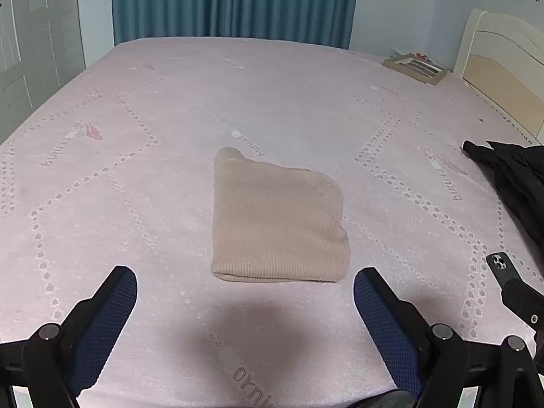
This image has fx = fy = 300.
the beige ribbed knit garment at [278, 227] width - 7.9 inches.
